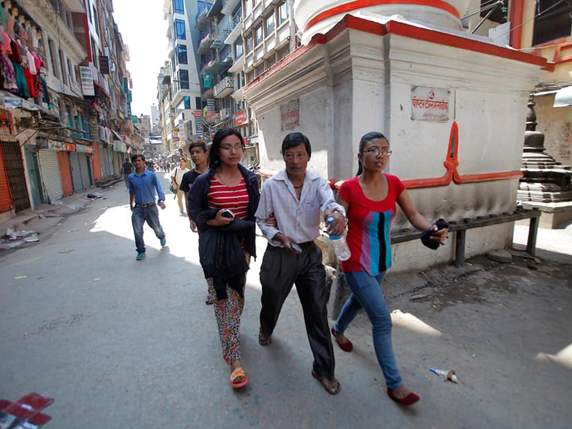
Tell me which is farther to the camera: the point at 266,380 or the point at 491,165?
the point at 491,165

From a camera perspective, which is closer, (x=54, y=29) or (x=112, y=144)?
(x=54, y=29)

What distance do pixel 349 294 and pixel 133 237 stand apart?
560 centimetres

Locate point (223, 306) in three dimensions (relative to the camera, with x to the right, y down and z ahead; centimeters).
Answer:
(-48, 70, 239)

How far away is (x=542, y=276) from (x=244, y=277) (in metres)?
3.93

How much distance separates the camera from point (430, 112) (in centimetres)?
357

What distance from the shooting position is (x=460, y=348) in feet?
8.32

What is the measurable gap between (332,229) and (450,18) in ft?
13.4

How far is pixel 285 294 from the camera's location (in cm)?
231

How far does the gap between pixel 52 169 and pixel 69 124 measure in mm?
3819

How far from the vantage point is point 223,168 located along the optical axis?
2344mm

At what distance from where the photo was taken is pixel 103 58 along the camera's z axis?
25.0m

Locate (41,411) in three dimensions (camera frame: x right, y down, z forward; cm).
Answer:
(-162, 131, 214)

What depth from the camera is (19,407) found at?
2185mm

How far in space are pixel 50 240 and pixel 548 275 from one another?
31.7 feet

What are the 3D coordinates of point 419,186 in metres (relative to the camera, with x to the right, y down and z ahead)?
(1.62, -0.33, 3.63)

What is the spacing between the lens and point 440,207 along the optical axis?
3.90 m

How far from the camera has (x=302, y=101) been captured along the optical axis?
157 inches

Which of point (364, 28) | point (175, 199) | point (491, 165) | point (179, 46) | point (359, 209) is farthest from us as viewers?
point (179, 46)

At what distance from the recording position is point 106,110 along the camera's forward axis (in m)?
26.3

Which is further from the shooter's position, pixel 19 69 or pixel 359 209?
pixel 19 69

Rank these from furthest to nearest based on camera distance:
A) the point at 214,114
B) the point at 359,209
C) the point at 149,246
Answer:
1. the point at 214,114
2. the point at 149,246
3. the point at 359,209

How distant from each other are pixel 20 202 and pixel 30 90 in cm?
365
